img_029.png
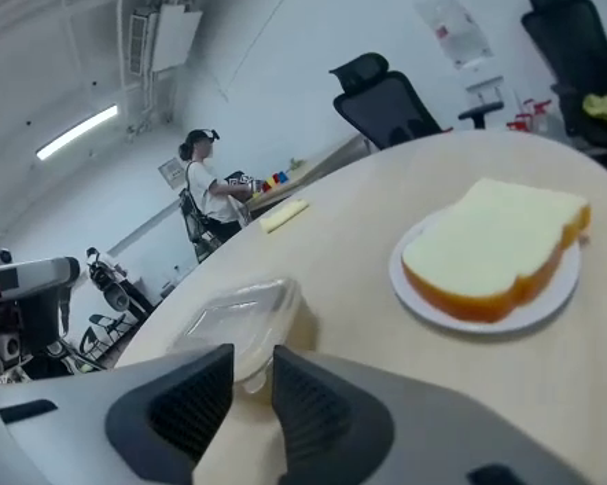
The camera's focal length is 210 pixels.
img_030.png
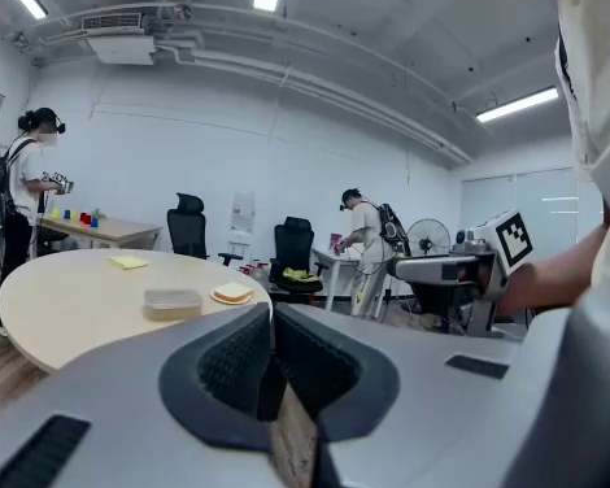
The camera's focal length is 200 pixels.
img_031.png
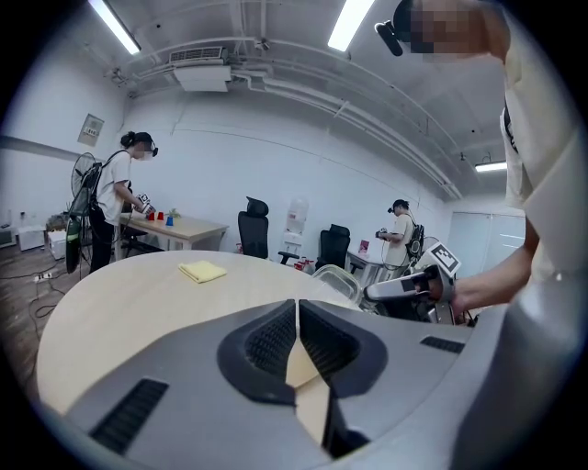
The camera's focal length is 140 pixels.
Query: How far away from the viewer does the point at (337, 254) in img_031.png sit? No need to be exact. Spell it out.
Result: Two thousand forty-four millimetres.
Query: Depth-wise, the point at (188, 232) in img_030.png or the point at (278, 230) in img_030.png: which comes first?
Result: The point at (188, 232) in img_030.png.
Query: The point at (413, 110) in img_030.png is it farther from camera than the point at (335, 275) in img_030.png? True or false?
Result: True.
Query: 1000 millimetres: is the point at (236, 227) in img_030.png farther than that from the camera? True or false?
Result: True.
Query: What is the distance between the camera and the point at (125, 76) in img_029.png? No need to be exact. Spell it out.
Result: One thousand six hundred eighty-four millimetres.
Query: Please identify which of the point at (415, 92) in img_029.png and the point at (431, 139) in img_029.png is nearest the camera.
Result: The point at (431, 139) in img_029.png.
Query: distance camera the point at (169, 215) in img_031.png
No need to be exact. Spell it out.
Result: One thousand three hundred eighty-one millimetres.
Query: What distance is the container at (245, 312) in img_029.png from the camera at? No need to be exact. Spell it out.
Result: One hundred ninety-six millimetres.
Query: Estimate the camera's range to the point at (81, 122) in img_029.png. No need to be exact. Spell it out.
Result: One thousand three hundred ninety millimetres.
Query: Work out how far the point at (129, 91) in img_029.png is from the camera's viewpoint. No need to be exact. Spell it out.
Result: Two thousand twenty millimetres.
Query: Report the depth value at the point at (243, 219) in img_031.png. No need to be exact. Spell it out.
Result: One thousand one hundred thirty-one millimetres.
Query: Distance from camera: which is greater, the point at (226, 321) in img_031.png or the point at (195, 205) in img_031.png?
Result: The point at (195, 205) in img_031.png.
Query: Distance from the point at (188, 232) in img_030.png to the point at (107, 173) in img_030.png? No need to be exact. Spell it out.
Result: One thousand six hundred forty-five millimetres.
